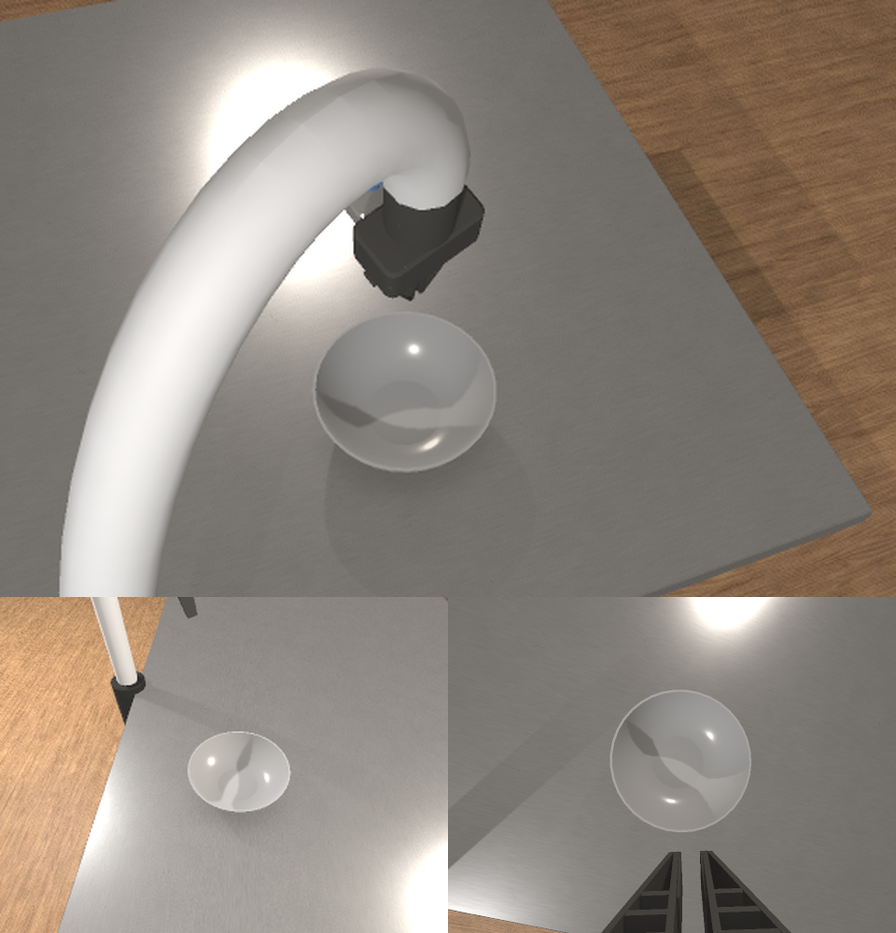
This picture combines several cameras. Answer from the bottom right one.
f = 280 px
Only counting the approach direction, the bowl is forward of the fingertip plane by thirteen inches.
